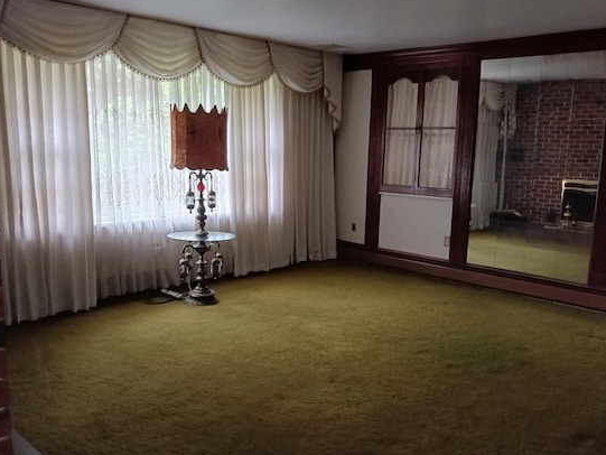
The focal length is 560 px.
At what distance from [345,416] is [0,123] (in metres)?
2.99

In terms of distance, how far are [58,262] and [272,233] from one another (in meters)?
2.20

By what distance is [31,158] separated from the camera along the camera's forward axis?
4.00 meters

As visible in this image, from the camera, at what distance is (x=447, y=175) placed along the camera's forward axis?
5.61 meters

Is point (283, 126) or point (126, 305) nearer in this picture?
point (126, 305)

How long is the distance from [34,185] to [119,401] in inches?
76.6

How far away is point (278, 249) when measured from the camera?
5.85 metres

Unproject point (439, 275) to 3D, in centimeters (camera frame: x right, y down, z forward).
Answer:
(138, 48, 562)

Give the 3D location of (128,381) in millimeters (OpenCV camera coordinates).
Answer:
(-970, 856, 3082)

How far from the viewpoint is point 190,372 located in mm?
3211

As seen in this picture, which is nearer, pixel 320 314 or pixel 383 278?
pixel 320 314

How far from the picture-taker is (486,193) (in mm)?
5305

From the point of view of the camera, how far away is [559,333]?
402cm

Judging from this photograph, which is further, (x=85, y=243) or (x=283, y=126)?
(x=283, y=126)

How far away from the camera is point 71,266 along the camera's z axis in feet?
14.0

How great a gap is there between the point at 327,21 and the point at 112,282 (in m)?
2.76

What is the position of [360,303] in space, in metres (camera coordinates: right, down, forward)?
(0.48, 0.64, 4.68)

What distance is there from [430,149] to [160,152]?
2.69 meters

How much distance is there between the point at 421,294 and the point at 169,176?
2473 millimetres

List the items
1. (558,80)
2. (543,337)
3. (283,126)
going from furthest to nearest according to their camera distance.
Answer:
(283,126)
(558,80)
(543,337)

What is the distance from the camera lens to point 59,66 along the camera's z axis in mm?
4105

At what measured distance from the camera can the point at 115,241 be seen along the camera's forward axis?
460 centimetres

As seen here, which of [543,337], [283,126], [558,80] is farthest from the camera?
[283,126]
